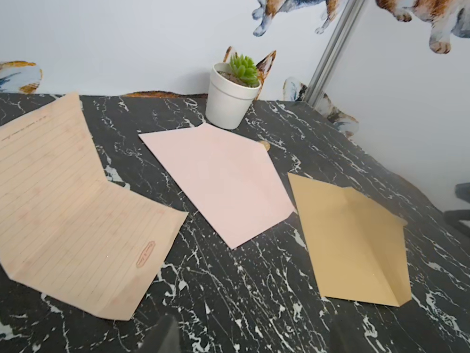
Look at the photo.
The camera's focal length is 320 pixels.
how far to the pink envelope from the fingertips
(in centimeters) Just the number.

38.7

